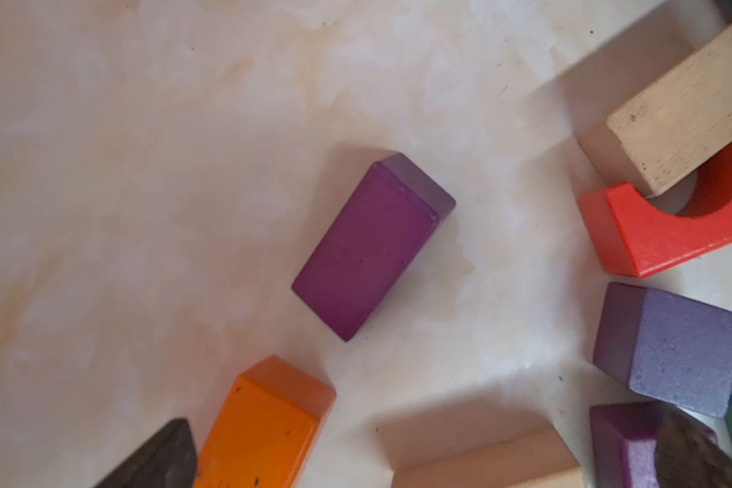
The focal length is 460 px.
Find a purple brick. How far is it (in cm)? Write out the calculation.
Position in the image: (398, 205)
Edge pixels: (336, 218), (404, 271)
Apparent span = √((404 − 336)² + (271 − 218)²) = 86 px
Actual span ≈ 2.9 cm
Depth = focal length × actual span ÷ apparent span = 460 × 2.9 ÷ 86 = 15.5 cm
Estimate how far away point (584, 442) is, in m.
0.16
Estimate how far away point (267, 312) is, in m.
0.17
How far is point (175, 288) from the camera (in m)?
0.17
